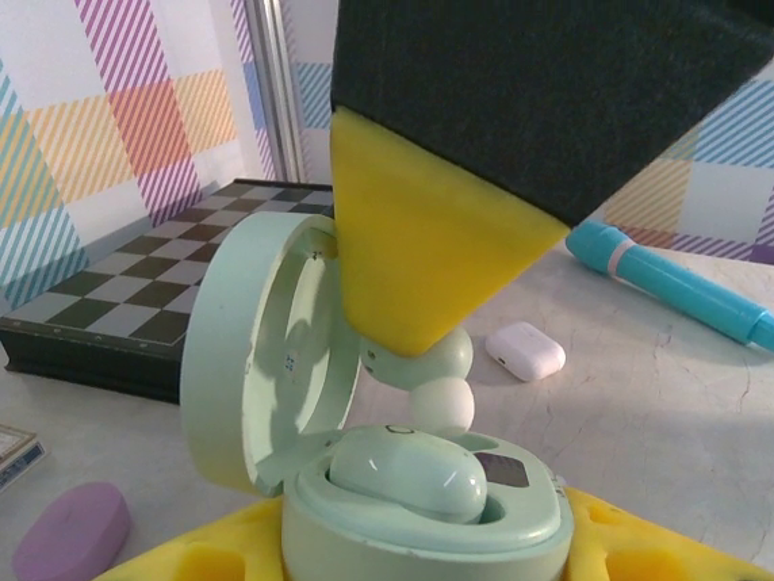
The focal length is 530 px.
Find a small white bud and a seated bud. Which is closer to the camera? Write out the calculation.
Small white bud: at (525, 351), depth ~ 39.6 cm
Seated bud: at (409, 477), depth ~ 6.3 cm
Compare the depths: 6.3 < 39.6
Closer to the camera: seated bud
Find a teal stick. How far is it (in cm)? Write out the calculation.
Location: (684, 289)
Edges: (678, 311), (696, 274)
Size in pixels = sqrt((696 - 678)**2 + (311 - 274)**2) = 41 px
Physical size ~ 3.5 cm
Distance = focal length * physical size / size in pixels = 530 * 3.5 / 41 = 45.2 cm
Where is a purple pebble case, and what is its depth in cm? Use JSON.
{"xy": [71, 539], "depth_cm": 26.8}
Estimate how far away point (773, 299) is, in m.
0.491
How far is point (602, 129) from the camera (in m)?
0.064
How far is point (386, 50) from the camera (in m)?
0.065
